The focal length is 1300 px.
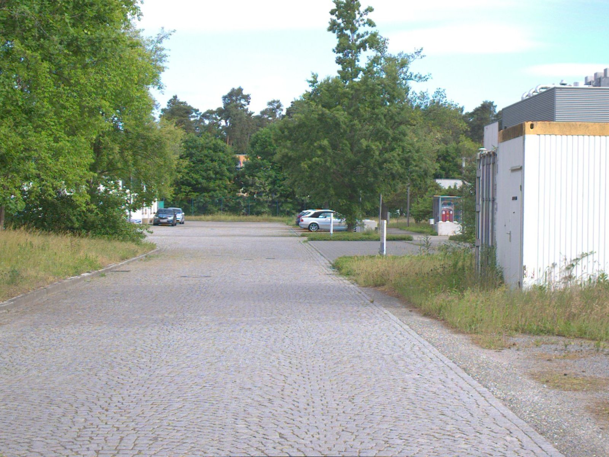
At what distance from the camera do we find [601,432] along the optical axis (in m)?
9.18

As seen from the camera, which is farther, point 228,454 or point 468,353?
point 468,353

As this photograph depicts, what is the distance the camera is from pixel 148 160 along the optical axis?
1868 inches

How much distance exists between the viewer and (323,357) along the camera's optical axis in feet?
44.6

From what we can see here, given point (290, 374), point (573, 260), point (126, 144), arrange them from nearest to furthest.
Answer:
point (290, 374) < point (573, 260) < point (126, 144)

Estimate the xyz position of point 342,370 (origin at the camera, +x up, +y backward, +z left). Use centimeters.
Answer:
(-135, -1251, -36)

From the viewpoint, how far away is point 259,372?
12.3 metres

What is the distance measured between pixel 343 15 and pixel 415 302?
55262 millimetres

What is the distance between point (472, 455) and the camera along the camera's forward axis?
26.9 ft

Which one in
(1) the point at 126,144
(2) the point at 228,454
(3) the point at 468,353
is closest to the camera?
(2) the point at 228,454

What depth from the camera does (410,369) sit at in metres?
12.5

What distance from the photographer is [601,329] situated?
50.9 feet

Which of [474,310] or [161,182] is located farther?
[161,182]

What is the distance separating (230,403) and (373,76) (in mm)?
68094

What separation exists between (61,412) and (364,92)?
6444 cm

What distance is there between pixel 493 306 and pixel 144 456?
10.2 m

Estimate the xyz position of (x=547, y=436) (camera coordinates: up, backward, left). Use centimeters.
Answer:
(-142, -898, -167)

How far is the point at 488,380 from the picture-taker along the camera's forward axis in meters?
11.8

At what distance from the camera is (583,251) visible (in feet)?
63.3

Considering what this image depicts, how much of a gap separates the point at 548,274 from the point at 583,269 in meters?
0.52

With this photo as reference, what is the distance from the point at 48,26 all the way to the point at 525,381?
9.68 m

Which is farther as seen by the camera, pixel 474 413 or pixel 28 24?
pixel 28 24

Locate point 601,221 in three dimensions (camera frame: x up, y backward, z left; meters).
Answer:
(0.10, -19.28, -4.39)
